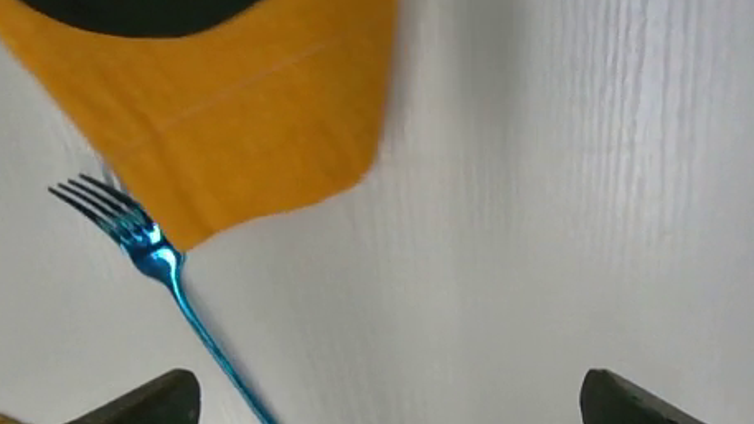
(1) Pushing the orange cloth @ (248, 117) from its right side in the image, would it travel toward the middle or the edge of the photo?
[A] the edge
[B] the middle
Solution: A
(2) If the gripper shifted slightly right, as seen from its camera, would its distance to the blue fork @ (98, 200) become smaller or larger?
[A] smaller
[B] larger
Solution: B
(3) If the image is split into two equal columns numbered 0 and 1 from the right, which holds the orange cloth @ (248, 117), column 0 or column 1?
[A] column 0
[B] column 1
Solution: B
